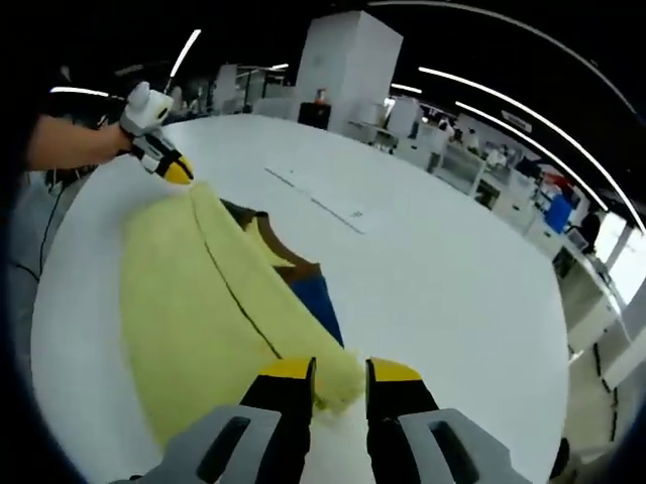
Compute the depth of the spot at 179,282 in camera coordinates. 15.9 centimetres
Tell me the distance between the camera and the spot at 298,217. 30.1 centimetres
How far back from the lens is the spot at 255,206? 30.3 centimetres
